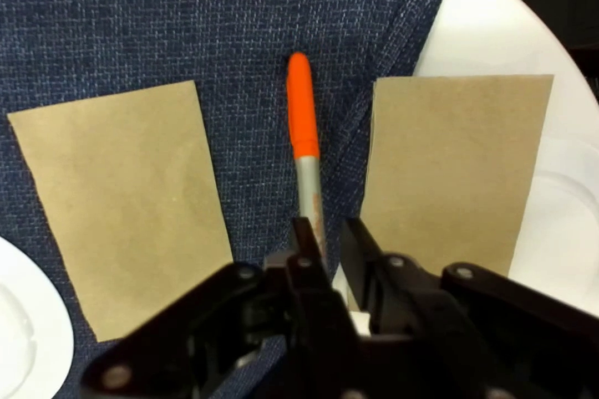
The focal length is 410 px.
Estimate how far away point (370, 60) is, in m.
0.230
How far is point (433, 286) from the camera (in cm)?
11.7
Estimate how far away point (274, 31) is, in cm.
22.1
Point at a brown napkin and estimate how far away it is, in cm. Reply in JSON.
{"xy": [116, 147], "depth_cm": 23.8}
